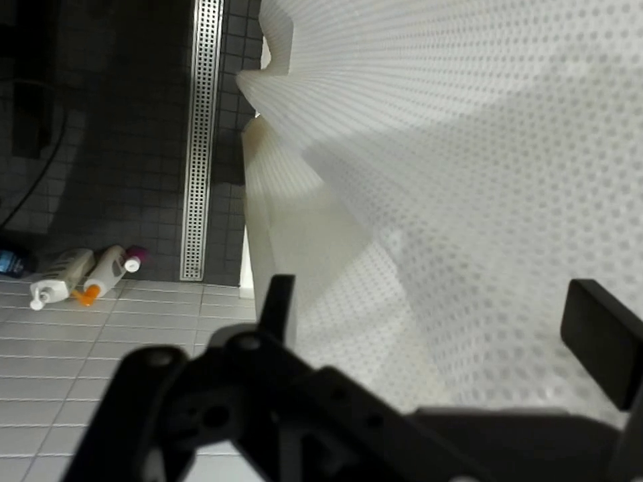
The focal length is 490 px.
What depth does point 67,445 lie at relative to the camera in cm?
88.9

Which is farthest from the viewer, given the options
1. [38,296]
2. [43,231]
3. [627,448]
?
[43,231]

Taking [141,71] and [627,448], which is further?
[141,71]

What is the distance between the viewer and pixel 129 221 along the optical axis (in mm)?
1477

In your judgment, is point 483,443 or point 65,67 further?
point 65,67

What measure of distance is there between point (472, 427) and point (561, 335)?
8.7 cm

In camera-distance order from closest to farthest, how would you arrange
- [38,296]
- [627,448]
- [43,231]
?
1. [627,448]
2. [38,296]
3. [43,231]

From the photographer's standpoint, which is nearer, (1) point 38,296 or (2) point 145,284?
(1) point 38,296

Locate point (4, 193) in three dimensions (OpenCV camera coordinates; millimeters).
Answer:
(-884, -132, 1411)

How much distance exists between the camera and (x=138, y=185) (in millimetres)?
1436

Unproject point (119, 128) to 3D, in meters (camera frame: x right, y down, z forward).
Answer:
(-0.552, -0.308, 1.371)

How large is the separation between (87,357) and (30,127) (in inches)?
25.20

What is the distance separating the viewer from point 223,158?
1.439 m

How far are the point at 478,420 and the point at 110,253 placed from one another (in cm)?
152.8

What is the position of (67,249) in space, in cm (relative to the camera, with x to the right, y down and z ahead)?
(-75.3, 2.5, 149.3)

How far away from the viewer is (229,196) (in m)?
1.484

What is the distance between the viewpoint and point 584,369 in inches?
6.12

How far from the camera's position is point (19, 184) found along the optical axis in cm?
140.3

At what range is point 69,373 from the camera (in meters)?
1.089

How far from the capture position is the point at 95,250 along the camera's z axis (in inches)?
59.14

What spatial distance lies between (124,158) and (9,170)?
0.304 m

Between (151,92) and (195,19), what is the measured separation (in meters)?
0.225

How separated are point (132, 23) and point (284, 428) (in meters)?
1.409
